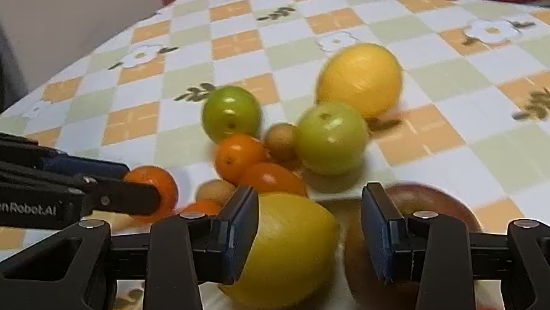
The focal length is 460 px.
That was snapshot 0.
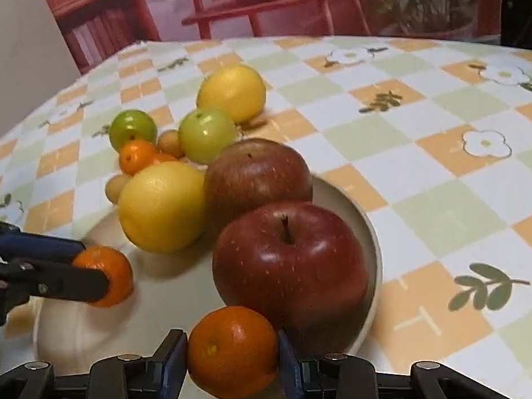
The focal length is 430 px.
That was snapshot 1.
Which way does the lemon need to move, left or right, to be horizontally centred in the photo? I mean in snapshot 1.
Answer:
Right
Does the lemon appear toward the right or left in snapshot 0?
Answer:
Right
